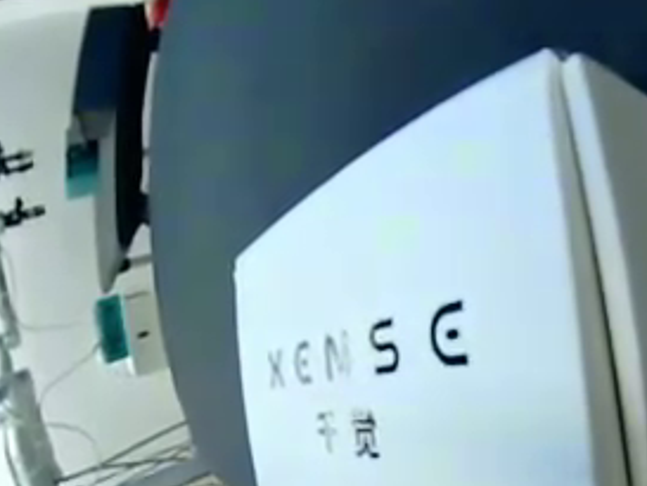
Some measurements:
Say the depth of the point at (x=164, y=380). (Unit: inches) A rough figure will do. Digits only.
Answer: 115
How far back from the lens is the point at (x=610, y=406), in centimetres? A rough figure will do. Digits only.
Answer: 8
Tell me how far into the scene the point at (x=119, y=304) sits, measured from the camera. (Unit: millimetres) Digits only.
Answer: 2649
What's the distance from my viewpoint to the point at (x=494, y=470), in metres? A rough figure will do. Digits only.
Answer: 0.09
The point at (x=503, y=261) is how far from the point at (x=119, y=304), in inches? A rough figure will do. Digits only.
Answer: 112
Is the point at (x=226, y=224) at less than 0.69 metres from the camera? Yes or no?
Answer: Yes.
